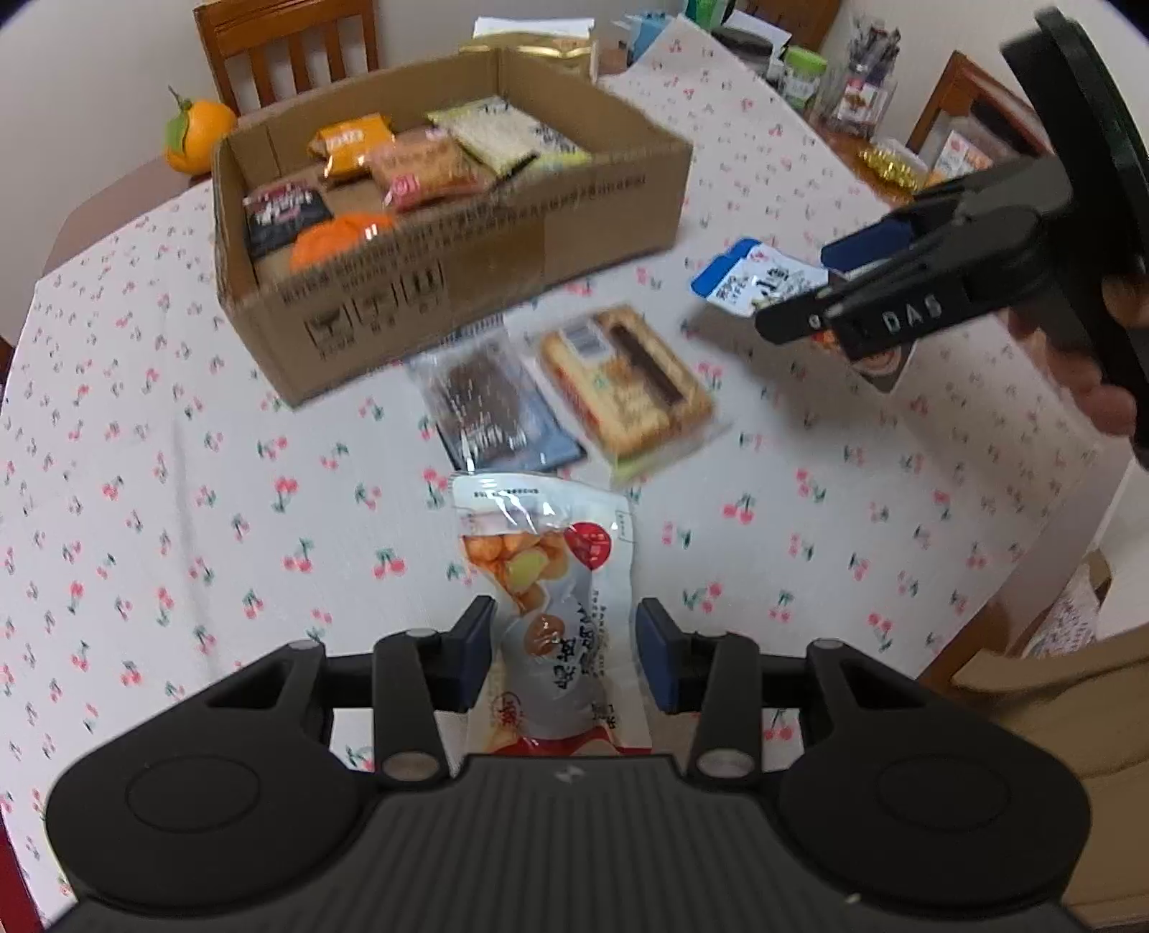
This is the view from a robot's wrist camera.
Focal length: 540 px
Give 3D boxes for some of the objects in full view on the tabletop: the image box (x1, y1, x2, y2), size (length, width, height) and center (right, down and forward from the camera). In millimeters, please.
clear plastic snack package: [530, 304, 728, 487], [81, 61, 19], [23, -37, 248] mm

